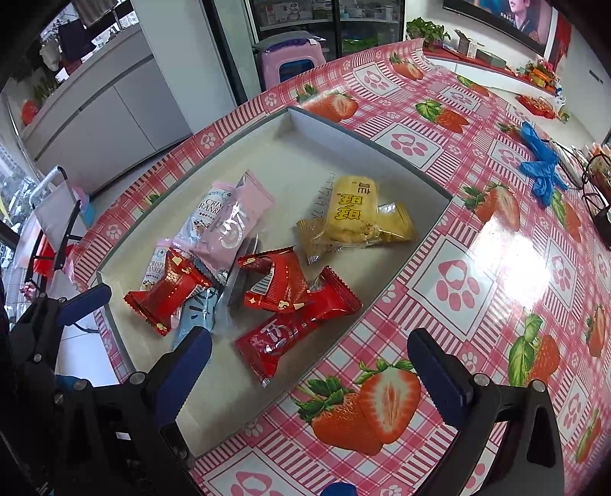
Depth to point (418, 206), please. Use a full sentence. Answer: Judging by eye, point (418, 206) is 192 mm from the camera.
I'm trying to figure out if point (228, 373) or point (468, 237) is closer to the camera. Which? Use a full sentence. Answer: For point (228, 373) versus point (468, 237), closer to the camera is point (228, 373).
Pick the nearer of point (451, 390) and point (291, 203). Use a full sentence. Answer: Of point (291, 203) and point (451, 390), the one nearer the lens is point (451, 390).
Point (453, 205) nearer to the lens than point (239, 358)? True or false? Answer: false
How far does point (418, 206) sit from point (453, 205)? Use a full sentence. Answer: Between point (453, 205) and point (418, 206), the distance is 49 mm.
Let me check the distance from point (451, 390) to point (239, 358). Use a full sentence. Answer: The estimated distance from point (239, 358) to point (451, 390) is 148 mm.
